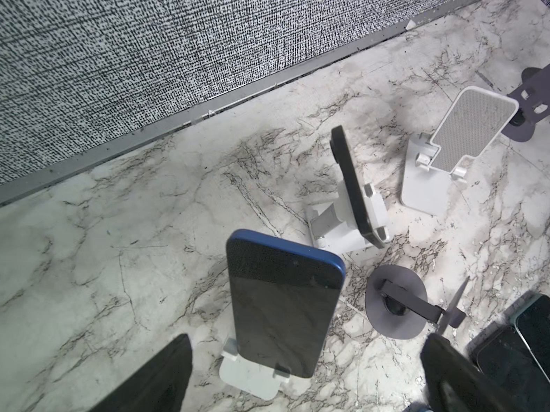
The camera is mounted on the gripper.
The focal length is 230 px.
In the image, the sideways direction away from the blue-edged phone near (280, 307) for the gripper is right.
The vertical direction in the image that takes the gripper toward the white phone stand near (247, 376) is down.
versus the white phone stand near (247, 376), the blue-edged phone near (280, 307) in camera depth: closer
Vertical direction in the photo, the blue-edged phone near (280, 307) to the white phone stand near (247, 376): down.
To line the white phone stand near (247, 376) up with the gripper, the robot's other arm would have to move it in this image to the right.
